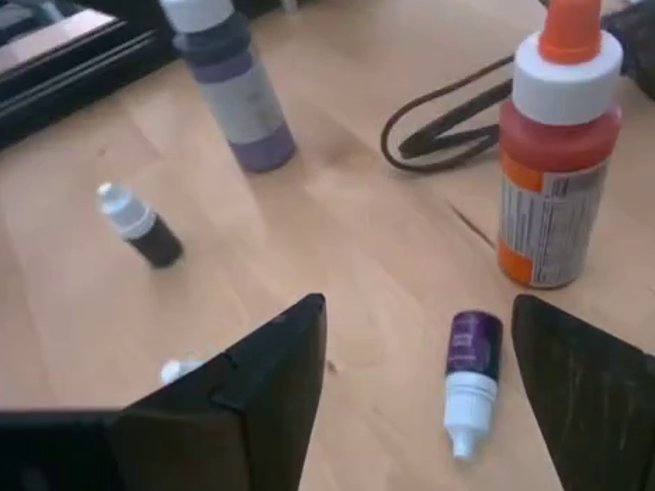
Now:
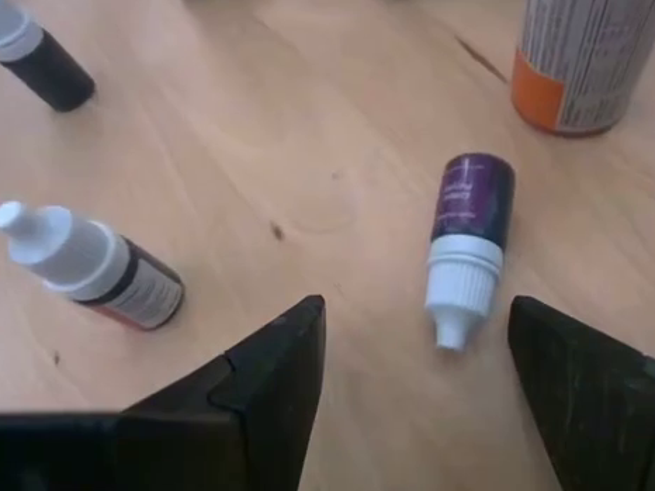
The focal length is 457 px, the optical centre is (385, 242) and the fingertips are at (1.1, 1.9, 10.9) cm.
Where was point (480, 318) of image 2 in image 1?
[483, 434]
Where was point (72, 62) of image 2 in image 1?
[170, 233]
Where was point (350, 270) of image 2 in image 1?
[386, 396]
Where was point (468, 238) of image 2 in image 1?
[472, 375]
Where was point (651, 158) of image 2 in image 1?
[599, 303]
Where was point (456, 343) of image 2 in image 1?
[467, 453]
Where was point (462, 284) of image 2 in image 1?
[469, 409]
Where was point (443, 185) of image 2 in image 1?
[452, 333]
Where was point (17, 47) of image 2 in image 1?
[138, 229]
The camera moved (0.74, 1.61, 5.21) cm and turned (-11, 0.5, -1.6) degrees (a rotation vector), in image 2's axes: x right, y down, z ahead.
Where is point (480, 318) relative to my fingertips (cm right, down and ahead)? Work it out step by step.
Match in image 1: (483, 434)
Lens distortion: small
Corrected for the turn = (483, 434) rotated by (11, -0.5, 1.6) degrees = (469, 340)
Shift in y = 340 - 318 = 22 px
Pixels from centre = 340 - 242 = 98 px
Depth = (focal length * move down - pixels from centre * move ahead) / shift = (457 * 1.61 - 98 * 5.21) / 22 = (735.77 - 510.58) / 22 = 225.19 / 22 = 10.2 cm
Right of the camera = (x - centre x) * depth / focal length = (480 - 385) * 10.2 / 457 = 2.1 cm
Down from the camera = (y - centre y) * depth / focal length = (318 - 242) * 10.2 / 457 = 1.7 cm
Offset = (right, down, depth) - fingertips = (2.1, 1.7, 10.2) - (1.1, 1.9, 10.9) = (1.0, -0.2, -0.7) cm
Is that point where the fingertips would close? yes
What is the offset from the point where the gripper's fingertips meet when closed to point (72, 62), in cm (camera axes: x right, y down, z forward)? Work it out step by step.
Match in image 1: (170, 233)
Lens distortion: small
Corrected for the turn = (170, 233) rotated by (11, -0.5, 1.6) degrees = (161, 137)
Shift in x = 161 - 72 = 89 px
Pixels from centre = 161 - 385 = -224 px
Depth = (focal length * move right - pixels from centre * move ahead) / shift = (457 * 0.74 - (-224) * 5.21) / 89 = (338.18 - (-1167.04)) / 89 = 1505.22 / 89 = 16.9 cm
Right of the camera ~ -11.7 cm
Down from the camera ~ -6.8 cm
Offset = (right, down, depth) - fingertips = (-11.7, -6.8, 16.9) - (1.1, 1.9, 10.9) = (-12.8, -8.7, 6.0) cm
Is that point where the fingertips would close? no
